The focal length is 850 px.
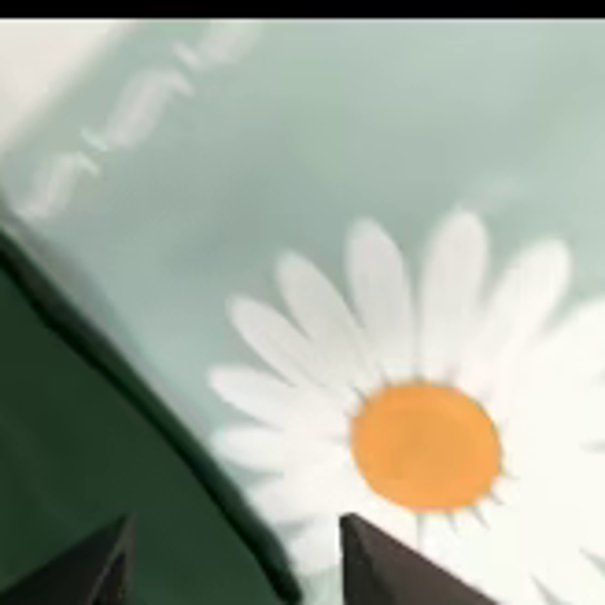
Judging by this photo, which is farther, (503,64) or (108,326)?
(108,326)

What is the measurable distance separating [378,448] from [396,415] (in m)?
0.012

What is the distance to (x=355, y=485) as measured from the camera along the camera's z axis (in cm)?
23.8

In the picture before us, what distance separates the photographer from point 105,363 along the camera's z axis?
0.264m

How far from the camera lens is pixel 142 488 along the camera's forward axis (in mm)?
271

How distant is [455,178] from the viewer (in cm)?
20.4

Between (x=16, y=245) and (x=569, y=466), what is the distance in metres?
0.175

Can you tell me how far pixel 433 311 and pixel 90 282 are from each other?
0.106 meters

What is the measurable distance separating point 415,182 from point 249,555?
12.8cm

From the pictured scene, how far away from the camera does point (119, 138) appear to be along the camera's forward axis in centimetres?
23.8

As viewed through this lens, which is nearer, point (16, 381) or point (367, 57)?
point (367, 57)

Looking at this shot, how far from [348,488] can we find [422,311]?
0.191 ft

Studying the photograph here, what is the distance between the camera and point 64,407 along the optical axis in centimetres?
27.4

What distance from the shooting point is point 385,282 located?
21.8cm

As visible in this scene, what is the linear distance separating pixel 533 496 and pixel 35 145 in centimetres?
17.2

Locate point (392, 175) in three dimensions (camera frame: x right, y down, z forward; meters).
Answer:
(0.021, -0.030, 0.209)

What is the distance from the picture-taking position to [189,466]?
0.859 ft

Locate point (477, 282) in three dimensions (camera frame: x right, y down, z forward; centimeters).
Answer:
(4.2, -0.5, 20.9)

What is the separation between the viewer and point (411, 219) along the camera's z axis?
0.211 meters

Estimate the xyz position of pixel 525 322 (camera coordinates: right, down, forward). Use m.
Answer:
(0.053, 0.005, 0.207)
